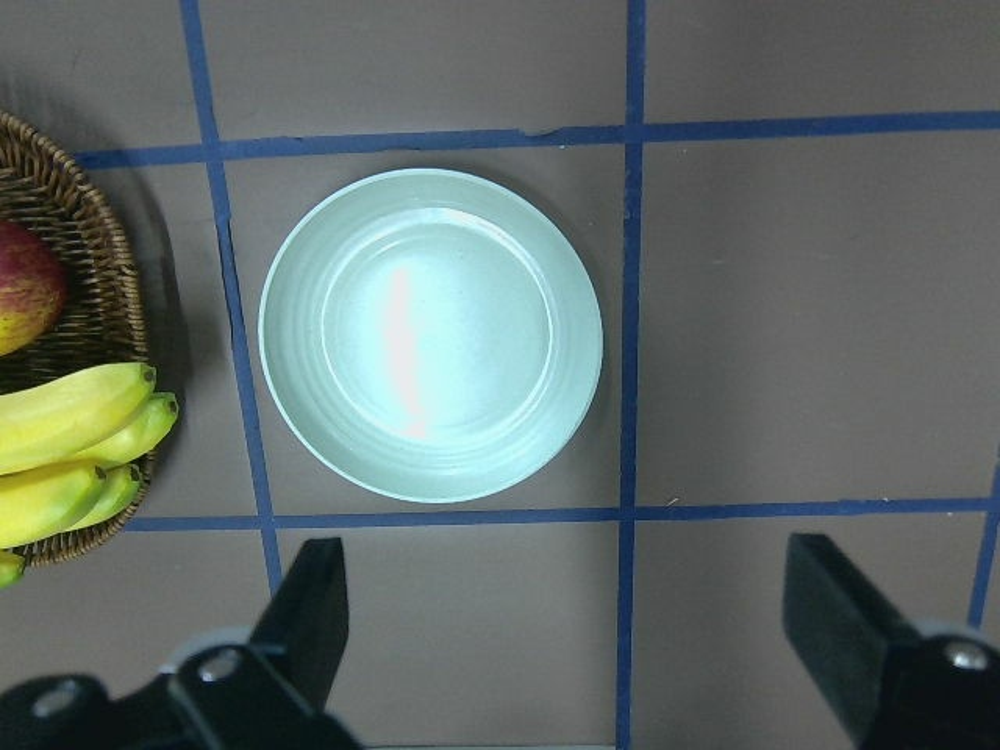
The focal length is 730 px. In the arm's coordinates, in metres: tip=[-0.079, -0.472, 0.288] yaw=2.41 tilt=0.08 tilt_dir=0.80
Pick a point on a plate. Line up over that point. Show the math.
Plate: pixel (428, 332)
Where the gripper would land: (543, 305)
Error right in the image: about -0.068 m
Error up in the image: about -0.015 m
Image right, in the arm's axes = (cos(yaw), sin(yaw)) = (cos(2.41), sin(2.41)) = (-0.744, 0.668)
Image up, in the arm's axes = (-sin(yaw), cos(yaw)) = (-0.668, -0.744)
Move = error right * image right + error up * image up = -0.068 * (-0.744, 0.668) + (-0.015) * (-0.668, -0.744) = (0.061, -0.034) m
New position = tip + move = (-0.079, -0.472) + (0.061, -0.034) = (-0.018, -0.506) m
Length of the move = sqrt(0.061^2 + (-0.034)^2) = 0.070 m
Lined up before moving (within 0.02 m)? 0.070 >= 0.02, so no
